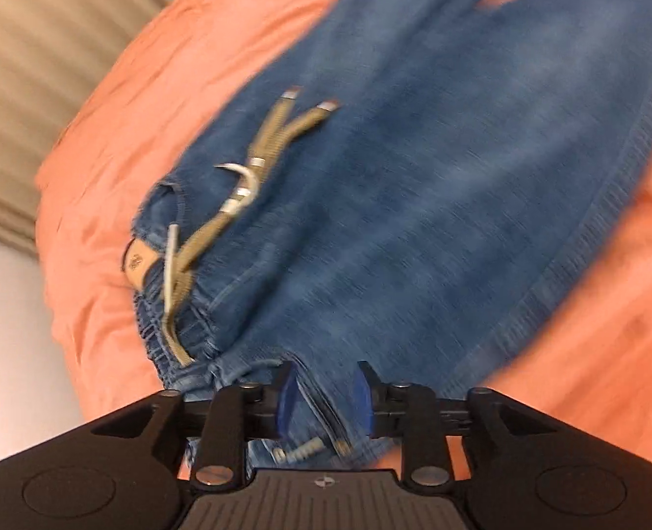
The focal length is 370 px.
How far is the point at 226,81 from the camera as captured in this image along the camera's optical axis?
481 millimetres

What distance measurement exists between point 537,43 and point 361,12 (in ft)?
0.904

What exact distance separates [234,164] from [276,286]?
0.596 feet

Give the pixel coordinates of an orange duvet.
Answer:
[626,347]

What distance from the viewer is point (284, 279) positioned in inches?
10.62

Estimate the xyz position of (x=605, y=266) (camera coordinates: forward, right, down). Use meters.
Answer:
(0.185, 0.177, -0.002)

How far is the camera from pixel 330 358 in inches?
8.93

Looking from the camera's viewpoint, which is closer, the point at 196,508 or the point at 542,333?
the point at 196,508

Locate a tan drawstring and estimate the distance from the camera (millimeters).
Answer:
[244, 190], 353 millimeters

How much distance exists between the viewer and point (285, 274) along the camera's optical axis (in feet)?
0.894

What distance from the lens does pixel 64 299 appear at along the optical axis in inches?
16.98

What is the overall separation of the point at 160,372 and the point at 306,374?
0.475ft

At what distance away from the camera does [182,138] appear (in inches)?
18.03

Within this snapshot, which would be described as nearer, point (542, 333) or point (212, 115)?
point (542, 333)

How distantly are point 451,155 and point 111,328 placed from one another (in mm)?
393

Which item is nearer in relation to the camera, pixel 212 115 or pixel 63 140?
pixel 212 115

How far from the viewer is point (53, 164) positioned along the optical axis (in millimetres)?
798

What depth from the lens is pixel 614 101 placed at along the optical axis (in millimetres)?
198

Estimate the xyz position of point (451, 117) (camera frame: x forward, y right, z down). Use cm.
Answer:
(28.4, 10.6, -12.6)
